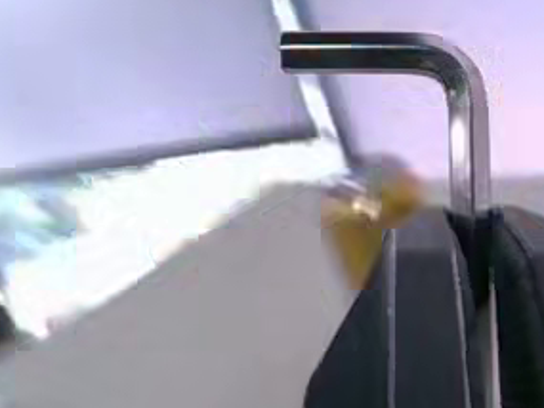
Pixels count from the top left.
(1) Order pixel <413, 275> and pixel <117, 311> by distance to the camera: which is closest?
Solution: Going with pixel <413, 275>.
(2) Order the loose hex key at <466, 121> and pixel <136, 94> by distance to the camera: which is closest?
Solution: Going with the loose hex key at <466, 121>.
(3) Order pixel <233, 134> and pixel <464, 178> by distance to the camera: which is closest?
Solution: Going with pixel <464, 178>.
(4) Order pixel <434, 296> and pixel <109, 315> by distance to the camera: which is closest?
Solution: Going with pixel <434, 296>.
(5) Can you estimate how far pixel <109, 315> is from the loose hex key at <466, 121>?
Solution: I'd say 62.2 cm.
